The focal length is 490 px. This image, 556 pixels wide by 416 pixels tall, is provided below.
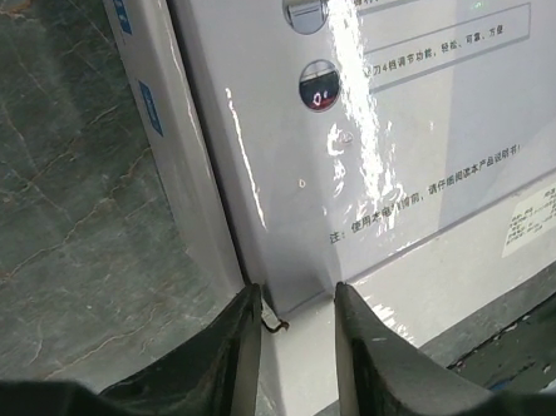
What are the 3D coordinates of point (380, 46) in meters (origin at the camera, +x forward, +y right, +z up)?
(0.135, 0.028, 0.044)

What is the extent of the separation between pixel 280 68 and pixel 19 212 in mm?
112

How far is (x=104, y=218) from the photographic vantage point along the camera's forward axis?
19.2cm

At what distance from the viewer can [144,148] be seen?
19.0 centimetres

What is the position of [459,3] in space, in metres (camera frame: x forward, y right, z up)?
(0.143, 0.053, 0.060)

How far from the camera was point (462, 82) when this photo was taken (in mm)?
152

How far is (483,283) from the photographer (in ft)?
0.646

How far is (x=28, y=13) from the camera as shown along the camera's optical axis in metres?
0.157

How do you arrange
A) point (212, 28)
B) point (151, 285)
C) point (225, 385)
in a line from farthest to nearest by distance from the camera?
point (151, 285) → point (212, 28) → point (225, 385)

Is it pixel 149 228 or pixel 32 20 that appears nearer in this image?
pixel 32 20

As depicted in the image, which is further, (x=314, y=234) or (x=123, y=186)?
(x=123, y=186)

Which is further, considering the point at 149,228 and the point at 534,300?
the point at 534,300

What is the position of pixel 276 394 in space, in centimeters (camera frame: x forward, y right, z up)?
(16.0, 0.0, -6.2)

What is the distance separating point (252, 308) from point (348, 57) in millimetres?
70

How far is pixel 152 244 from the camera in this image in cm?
20.5

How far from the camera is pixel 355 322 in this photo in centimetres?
10.5

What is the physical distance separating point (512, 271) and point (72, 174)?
0.594ft

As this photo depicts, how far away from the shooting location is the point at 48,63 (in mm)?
165

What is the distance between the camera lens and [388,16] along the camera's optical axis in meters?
0.133

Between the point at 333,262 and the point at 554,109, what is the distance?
0.340ft

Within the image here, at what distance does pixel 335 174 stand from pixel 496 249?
9.1 cm

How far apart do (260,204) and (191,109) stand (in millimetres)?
30

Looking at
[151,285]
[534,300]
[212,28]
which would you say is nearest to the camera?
[212,28]
